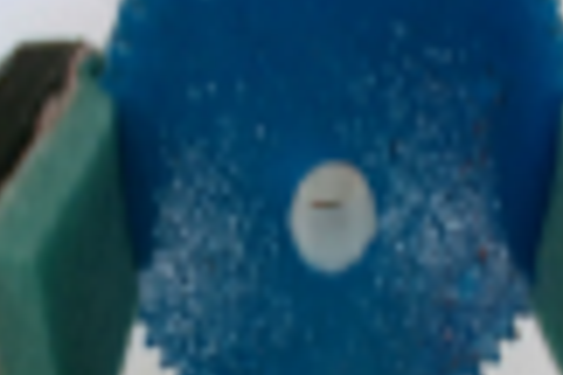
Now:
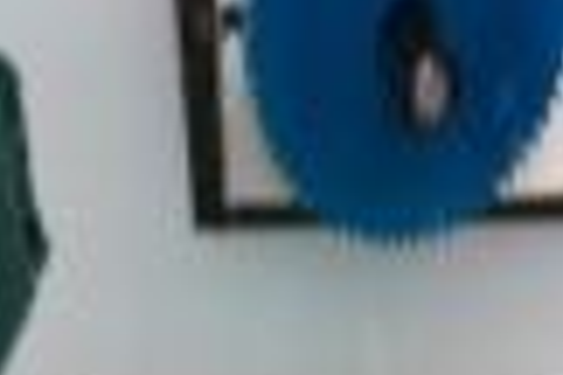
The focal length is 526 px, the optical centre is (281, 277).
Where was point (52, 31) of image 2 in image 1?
out of view
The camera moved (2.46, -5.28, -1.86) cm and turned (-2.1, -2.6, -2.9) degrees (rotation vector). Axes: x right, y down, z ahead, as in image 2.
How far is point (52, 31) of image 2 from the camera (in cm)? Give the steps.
Same point in image 1: out of view, so can't triangulate
Depth by eye: about 27.2 cm
